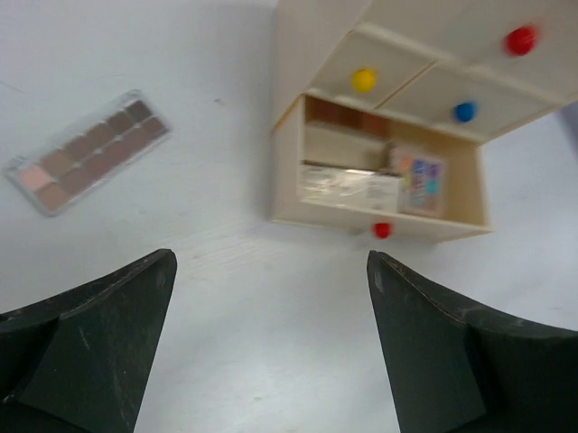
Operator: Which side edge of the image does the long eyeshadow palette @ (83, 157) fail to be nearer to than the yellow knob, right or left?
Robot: right
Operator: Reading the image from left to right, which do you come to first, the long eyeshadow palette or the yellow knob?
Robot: the long eyeshadow palette
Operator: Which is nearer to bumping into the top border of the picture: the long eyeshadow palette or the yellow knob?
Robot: the yellow knob
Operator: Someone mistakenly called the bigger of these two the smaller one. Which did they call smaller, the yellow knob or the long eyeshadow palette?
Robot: the long eyeshadow palette
